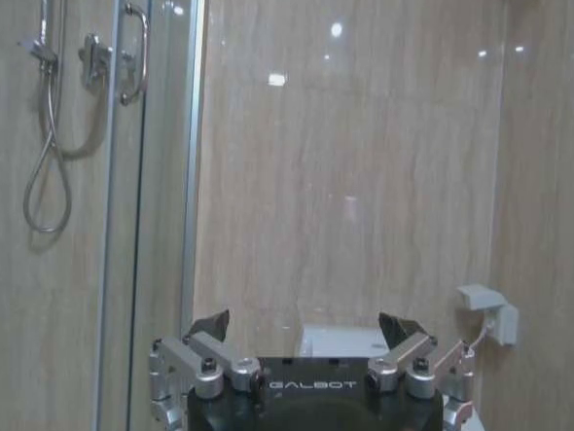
Question: If I'm looking through this camera, how far away is the point at (x=561, y=156) in centimetres?
Answer: 87 cm

Question: What's the z-distance of the point at (x=61, y=175) from the camera in centimetres?
Answer: 107 cm

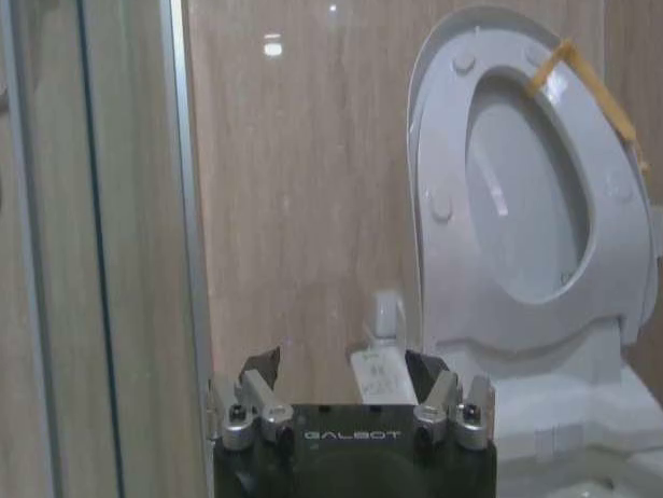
Question: If I'm looking through this camera, how far away is the point at (x=392, y=195) in centimetres?
Answer: 85 cm

Question: What's the z-distance of the point at (x=180, y=456) from the camera in centimetres?
Answer: 70 cm

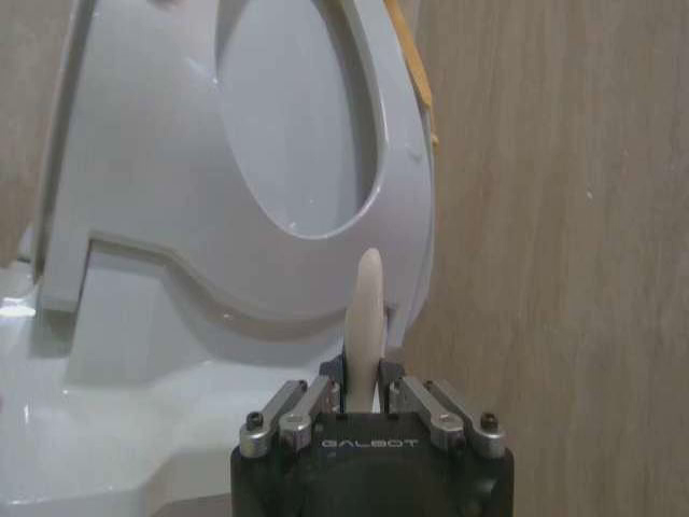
Question: If I'm looking through this camera, how far away is the point at (x=445, y=330) in centimetres?
Answer: 75 cm

Question: What's the z-distance of the point at (x=463, y=187) from the camera in centimetres?
Answer: 78 cm

